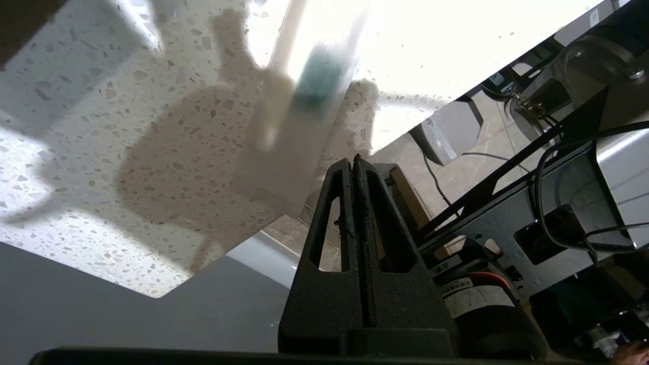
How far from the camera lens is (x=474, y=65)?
16.0cm

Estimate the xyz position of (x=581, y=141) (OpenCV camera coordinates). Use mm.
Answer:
(200, -36, 252)

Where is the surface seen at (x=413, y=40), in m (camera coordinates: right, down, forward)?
(0.040, -0.066, 0.147)

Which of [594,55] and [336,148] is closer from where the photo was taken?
[336,148]

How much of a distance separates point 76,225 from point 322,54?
15.8cm

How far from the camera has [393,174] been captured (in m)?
1.33

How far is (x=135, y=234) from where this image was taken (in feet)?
0.62

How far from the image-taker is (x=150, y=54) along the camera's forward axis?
0.428ft

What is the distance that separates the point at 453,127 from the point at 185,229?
0.93m

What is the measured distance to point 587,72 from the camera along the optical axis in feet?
1.15

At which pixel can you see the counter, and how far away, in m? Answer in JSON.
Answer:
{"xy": [101, 152], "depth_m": 0.152}

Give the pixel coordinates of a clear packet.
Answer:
(294,116)

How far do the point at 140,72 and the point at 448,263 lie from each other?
278mm

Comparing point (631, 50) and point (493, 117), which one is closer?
point (631, 50)

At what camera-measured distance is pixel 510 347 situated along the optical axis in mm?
245

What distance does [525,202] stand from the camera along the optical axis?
281 millimetres

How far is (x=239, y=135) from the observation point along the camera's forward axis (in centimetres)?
16.0

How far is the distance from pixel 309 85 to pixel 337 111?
1.8 centimetres

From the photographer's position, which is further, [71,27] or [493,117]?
[493,117]
